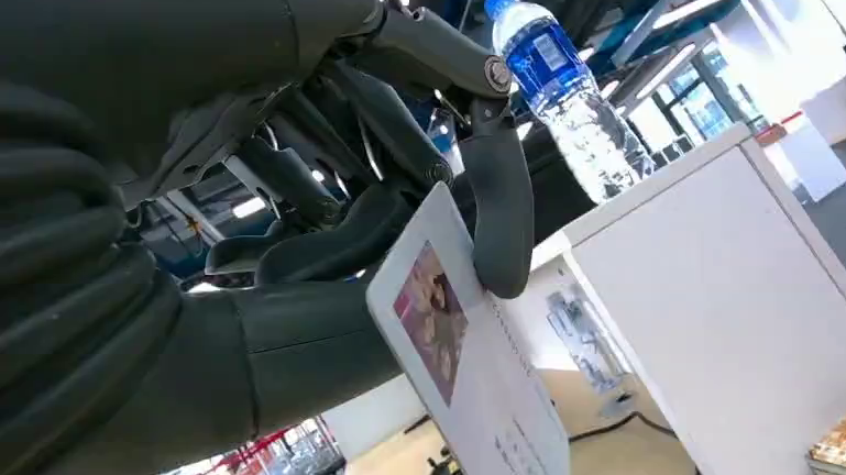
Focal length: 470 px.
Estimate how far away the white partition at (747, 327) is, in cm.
33.7
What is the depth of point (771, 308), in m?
0.346
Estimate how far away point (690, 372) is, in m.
0.326
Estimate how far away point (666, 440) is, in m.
0.491
